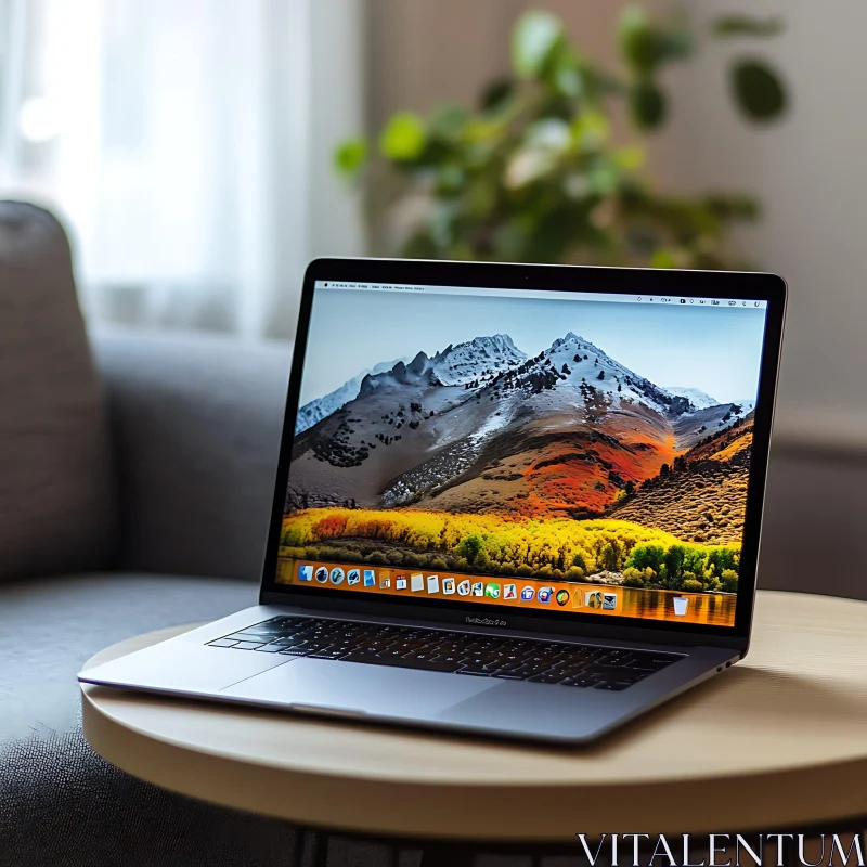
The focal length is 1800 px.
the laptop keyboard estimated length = 26.7 cm
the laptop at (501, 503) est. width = 31.9 cm
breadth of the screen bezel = 30.4 cm
